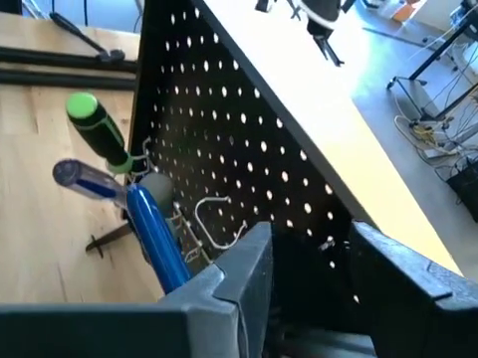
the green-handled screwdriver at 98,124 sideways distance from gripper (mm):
156 left
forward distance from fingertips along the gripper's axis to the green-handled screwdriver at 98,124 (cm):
15.5
